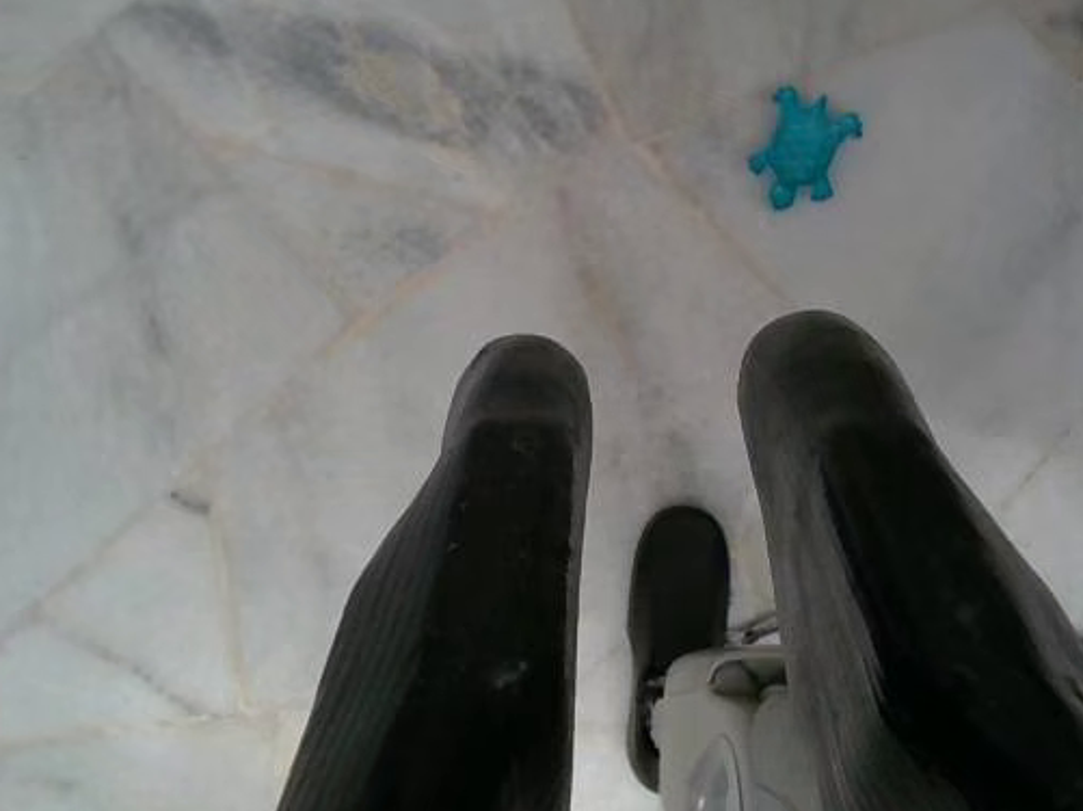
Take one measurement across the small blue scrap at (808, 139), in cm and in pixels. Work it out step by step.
Actual span ≈ 9.0 cm
Endpoints: (783, 207), (824, 96)
Apparent span = √((824 - 783)² + (207 - 96)²) = 118 px
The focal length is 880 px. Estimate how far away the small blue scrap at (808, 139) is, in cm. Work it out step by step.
Distance = focal length · actual span / apparent span = 880 · 9.0 / 118 = 67.1 cm
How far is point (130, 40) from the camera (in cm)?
68.3
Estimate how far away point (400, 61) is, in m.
0.68
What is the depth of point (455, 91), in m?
0.67
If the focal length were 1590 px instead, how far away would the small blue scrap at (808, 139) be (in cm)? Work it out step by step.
Distance = focal length · actual span / apparent span = 1590 · 9.0 / 118 = 121.3 cm
